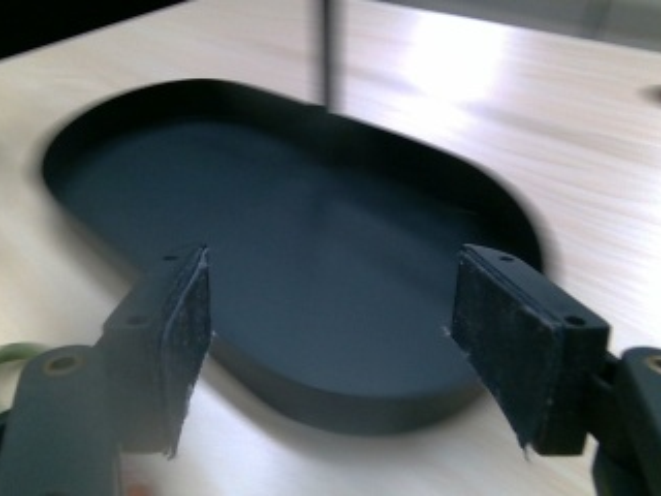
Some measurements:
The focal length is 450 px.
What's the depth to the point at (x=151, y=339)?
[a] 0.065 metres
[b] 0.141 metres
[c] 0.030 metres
a
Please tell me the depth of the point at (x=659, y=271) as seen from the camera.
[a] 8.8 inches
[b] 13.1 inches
a
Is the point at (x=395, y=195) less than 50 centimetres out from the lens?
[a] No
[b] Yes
b
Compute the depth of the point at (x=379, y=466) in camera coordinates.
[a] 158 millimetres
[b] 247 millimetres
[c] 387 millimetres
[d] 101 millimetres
a
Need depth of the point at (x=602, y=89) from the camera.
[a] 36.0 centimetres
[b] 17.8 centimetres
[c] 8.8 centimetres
a
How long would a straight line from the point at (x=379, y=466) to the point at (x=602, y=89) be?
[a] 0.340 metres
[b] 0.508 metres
a
